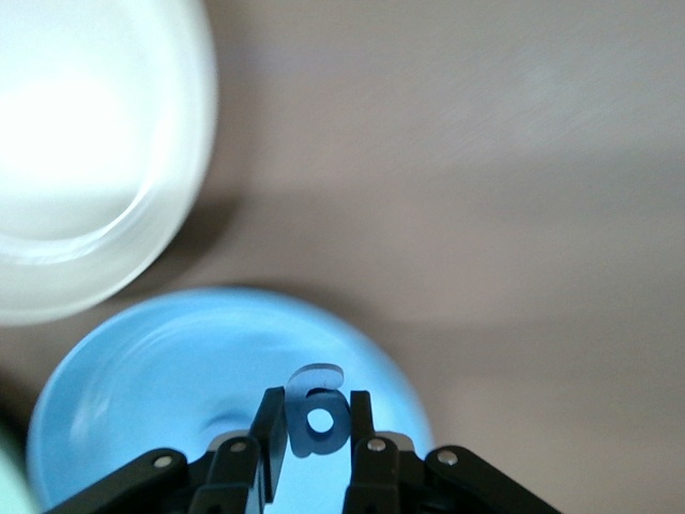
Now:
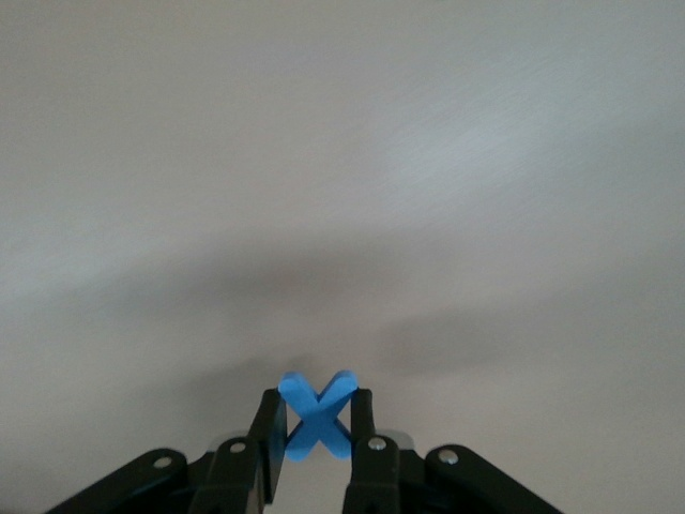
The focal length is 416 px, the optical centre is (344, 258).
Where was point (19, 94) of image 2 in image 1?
out of view
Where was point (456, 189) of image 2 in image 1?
out of view
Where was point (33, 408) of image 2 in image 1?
[472, 173]
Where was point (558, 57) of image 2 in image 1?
out of view
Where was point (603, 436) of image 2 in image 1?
out of view
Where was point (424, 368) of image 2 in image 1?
out of view
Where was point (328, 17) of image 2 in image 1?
out of view
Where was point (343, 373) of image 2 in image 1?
moved
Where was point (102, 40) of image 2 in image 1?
out of view
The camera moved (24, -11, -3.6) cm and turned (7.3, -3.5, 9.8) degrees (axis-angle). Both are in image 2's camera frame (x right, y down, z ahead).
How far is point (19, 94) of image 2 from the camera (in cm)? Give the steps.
Match in image 1: out of view, so can't triangulate
Depth: about 21.2 cm
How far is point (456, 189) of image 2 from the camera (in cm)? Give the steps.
Match in image 1: out of view, so can't triangulate
Depth: about 20.7 cm
